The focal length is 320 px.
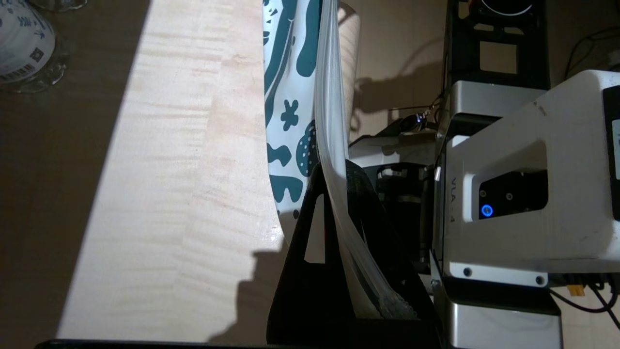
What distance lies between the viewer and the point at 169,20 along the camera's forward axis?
0.973 feet

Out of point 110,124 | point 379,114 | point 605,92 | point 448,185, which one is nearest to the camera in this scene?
point 605,92

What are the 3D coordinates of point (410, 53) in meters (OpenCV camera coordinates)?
(0.379, -0.489, 1.193)

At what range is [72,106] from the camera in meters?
0.273

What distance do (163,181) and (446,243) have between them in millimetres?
359

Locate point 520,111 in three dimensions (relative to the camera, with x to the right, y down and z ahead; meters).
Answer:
(0.201, -0.067, 0.298)

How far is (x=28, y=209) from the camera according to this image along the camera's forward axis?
25.3cm

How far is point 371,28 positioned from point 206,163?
1134 millimetres

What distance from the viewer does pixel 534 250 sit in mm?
260

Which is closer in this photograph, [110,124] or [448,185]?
[110,124]

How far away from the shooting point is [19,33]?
225mm

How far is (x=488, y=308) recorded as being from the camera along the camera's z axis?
1.298 feet

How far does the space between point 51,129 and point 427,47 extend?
49.11 inches

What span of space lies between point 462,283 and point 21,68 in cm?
50.9

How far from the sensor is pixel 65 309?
24.0 centimetres

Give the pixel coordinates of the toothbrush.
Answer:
(393, 308)

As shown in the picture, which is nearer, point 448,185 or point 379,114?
point 448,185

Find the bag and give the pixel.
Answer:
[290,96]

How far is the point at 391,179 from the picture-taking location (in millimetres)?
903
